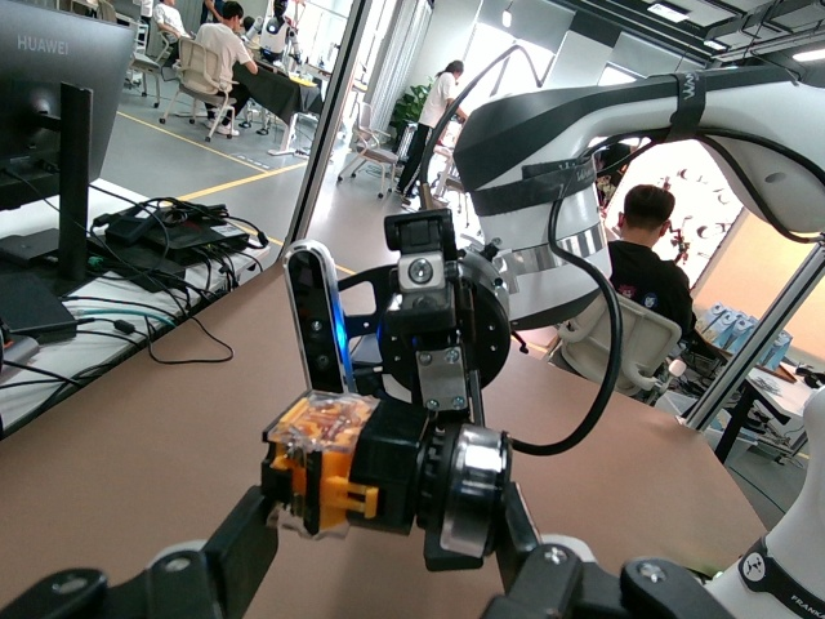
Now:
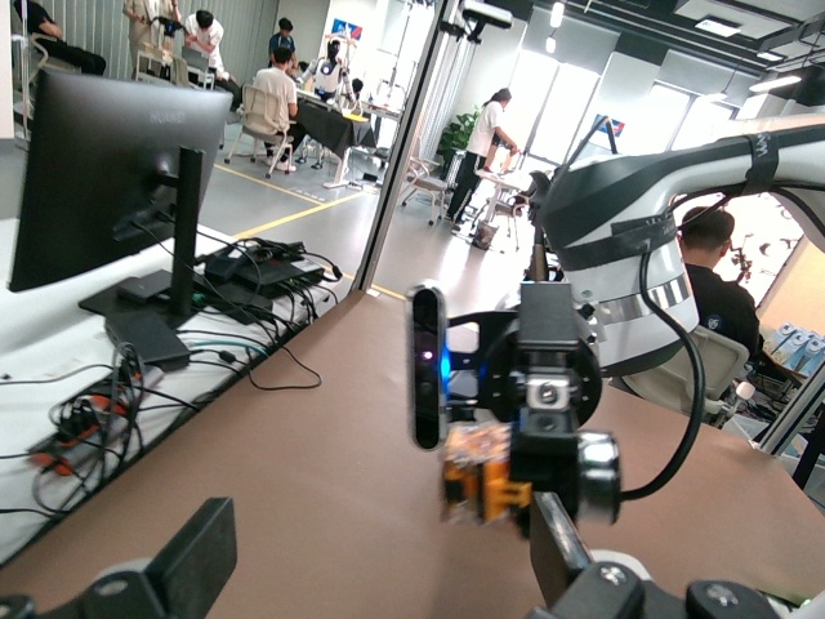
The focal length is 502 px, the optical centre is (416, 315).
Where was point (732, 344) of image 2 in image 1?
[666, 323]
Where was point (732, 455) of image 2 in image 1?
[659, 431]
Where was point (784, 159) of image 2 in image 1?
[711, 103]
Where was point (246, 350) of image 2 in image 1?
[146, 319]
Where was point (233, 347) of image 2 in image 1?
[133, 316]
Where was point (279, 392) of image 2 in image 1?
[181, 366]
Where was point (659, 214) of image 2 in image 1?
[574, 158]
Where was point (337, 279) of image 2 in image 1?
[262, 246]
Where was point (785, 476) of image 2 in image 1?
[707, 450]
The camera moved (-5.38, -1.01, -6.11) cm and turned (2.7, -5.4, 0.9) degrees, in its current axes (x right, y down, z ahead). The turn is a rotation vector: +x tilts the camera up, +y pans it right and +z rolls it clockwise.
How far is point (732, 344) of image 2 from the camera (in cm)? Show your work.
Same point in image 1: (666, 323)
Lens distortion: small
Corrected for the turn = (666, 323) rotated by (-2.7, 5.4, -0.9) degrees = (729, 343)
Disparity in x = 729 - 732 = -3 px, too small to triangulate
Estimated depth ≈ 184.6 cm
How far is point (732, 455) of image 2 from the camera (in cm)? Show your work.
Same point in image 1: (659, 431)
Lens distortion: small
Corrected for the turn = (659, 431) rotated by (-2.7, 5.4, -0.9) degrees = (726, 459)
Disparity in x = 726 - 732 = -6 px, too small to triangulate
Estimated depth ≈ 120.4 cm
